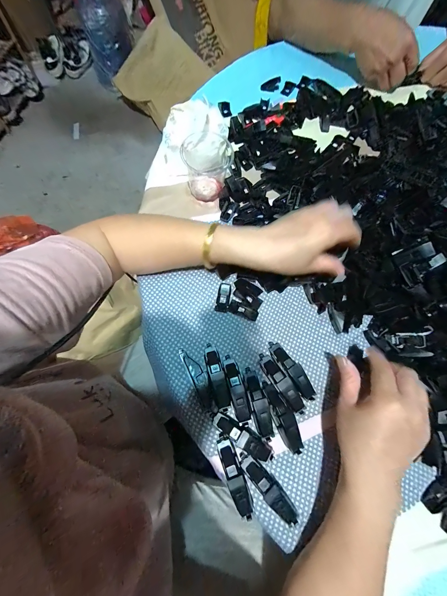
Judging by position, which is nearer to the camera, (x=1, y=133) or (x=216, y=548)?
(x=216, y=548)

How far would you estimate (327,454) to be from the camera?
28.3 cm

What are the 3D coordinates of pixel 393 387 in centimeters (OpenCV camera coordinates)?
(16.2, 8.5, 23.1)

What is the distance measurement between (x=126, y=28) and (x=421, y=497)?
2.529 metres

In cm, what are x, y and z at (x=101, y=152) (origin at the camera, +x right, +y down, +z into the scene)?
(-80.1, -95.5, 158.8)

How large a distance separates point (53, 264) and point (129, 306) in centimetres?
70.8

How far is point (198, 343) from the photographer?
31.8 centimetres

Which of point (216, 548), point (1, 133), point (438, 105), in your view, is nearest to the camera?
point (216, 548)

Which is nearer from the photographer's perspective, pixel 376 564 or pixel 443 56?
pixel 376 564

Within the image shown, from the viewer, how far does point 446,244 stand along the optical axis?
308 mm

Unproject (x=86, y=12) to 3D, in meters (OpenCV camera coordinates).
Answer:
(-0.829, -1.731, 1.469)

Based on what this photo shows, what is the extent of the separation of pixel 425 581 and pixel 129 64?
2344mm

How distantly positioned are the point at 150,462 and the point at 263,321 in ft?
0.815

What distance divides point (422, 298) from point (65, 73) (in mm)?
2789

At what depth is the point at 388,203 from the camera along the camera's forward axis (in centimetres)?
34.7

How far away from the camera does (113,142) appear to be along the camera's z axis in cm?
157.2

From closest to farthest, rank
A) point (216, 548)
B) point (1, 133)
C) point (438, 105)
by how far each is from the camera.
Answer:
point (216, 548)
point (438, 105)
point (1, 133)

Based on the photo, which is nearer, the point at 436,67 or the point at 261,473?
the point at 261,473

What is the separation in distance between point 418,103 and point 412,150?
0.567 ft

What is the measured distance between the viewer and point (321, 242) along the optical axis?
0.845ft

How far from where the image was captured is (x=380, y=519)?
0.715ft

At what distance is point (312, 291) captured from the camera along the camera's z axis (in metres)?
0.345

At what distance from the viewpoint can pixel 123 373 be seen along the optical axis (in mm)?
425
